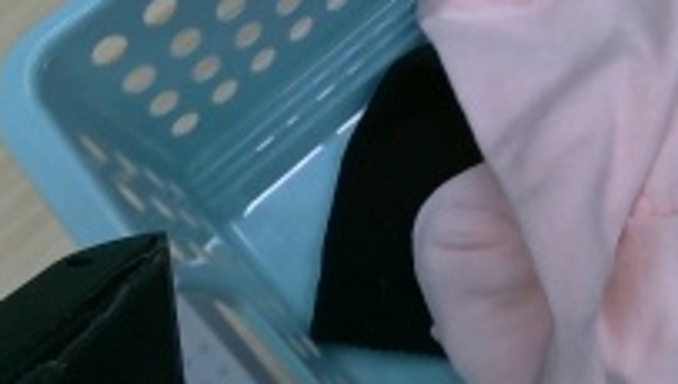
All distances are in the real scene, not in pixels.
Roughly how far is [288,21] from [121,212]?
0.287ft

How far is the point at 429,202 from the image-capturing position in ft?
0.700

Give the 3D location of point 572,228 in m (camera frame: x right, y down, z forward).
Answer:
(0.061, 0.010, 0.183)

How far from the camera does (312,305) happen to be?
0.228 m

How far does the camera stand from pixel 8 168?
260 millimetres

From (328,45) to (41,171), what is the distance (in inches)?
4.27

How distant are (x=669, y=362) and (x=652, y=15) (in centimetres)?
9.7

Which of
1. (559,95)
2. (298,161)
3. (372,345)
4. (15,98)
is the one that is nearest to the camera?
(15,98)

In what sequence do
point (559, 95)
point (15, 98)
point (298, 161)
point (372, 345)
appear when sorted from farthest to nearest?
point (298, 161) → point (372, 345) → point (559, 95) → point (15, 98)

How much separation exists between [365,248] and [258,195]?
0.134 ft

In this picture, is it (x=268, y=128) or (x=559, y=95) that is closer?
(x=559, y=95)

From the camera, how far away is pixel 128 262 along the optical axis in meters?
0.085

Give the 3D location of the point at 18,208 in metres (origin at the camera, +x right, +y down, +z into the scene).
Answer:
(-0.102, 0.006, 0.256)

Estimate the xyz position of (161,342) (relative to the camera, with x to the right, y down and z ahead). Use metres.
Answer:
(-0.020, 0.018, 0.089)

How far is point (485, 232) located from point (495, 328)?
0.028 meters

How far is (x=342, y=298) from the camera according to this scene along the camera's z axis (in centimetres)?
21.9

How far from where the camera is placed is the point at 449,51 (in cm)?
21.3

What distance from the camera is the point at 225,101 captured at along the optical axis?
23.2 centimetres

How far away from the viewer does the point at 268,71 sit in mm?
235

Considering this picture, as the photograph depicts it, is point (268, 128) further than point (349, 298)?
Yes

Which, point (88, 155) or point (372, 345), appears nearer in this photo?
point (88, 155)

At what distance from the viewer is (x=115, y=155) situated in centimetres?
18.9

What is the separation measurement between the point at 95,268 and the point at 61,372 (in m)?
0.015
